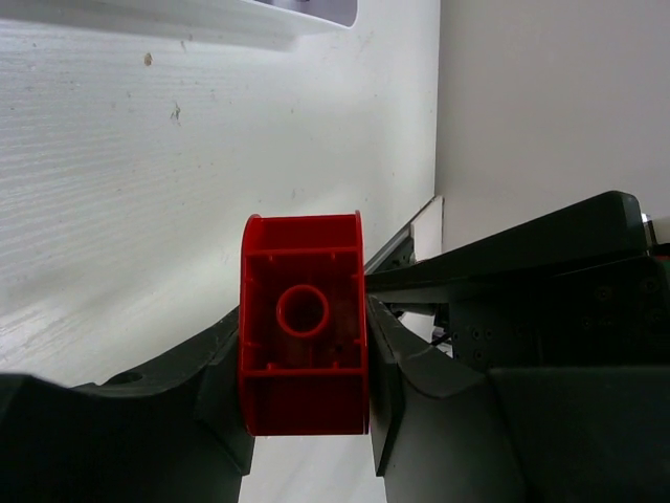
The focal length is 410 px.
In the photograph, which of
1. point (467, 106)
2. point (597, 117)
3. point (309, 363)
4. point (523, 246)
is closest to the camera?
point (309, 363)

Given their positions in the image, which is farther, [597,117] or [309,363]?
[597,117]

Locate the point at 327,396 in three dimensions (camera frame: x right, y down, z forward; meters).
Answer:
(-0.003, 0.035, 0.104)

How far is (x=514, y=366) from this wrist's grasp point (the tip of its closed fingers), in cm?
8.9

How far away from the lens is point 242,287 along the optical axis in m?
0.106

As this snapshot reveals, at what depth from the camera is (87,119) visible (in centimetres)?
16.5

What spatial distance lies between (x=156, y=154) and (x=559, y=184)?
2.160ft

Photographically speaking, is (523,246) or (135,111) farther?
(135,111)

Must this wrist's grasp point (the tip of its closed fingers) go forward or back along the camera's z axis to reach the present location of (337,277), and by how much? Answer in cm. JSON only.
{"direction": "back", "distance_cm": 3.4}

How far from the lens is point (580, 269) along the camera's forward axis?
0.149 meters

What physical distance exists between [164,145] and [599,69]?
2.120ft

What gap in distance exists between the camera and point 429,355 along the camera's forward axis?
8.9 centimetres

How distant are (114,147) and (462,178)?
0.650 metres

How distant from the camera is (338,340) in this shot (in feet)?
0.368

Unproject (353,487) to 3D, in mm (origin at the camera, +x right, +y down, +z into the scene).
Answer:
(21, 296, 523)

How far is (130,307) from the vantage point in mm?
195

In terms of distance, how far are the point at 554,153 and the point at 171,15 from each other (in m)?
0.633

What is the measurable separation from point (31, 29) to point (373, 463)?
0.602 metres

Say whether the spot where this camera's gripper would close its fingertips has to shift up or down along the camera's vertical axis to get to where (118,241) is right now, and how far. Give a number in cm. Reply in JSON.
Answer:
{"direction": "up", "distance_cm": 2.3}

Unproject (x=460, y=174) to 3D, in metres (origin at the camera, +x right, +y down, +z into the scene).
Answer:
(0.220, -0.148, 0.732)

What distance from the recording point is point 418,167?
2.015ft

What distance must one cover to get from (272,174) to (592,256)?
0.207 metres

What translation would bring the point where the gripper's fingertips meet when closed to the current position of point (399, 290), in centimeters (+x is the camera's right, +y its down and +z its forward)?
(3.1, -0.3, 1.9)

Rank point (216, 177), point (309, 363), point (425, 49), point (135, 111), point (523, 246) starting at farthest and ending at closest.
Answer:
point (425, 49) > point (216, 177) > point (135, 111) > point (523, 246) > point (309, 363)

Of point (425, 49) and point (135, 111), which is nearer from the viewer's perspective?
point (135, 111)

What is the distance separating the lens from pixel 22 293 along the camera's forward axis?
0.498ft

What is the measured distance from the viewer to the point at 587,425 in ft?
0.103
